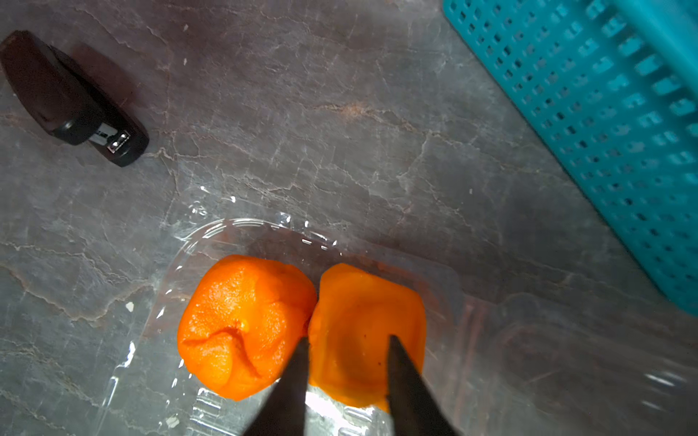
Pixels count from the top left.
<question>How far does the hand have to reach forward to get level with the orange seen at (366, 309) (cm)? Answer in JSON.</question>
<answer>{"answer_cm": 2.4}</answer>
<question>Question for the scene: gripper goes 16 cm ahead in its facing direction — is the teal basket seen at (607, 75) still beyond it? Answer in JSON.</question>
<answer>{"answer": false}</answer>
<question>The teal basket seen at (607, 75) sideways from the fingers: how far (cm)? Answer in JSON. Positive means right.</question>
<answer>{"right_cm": 12.7}</answer>
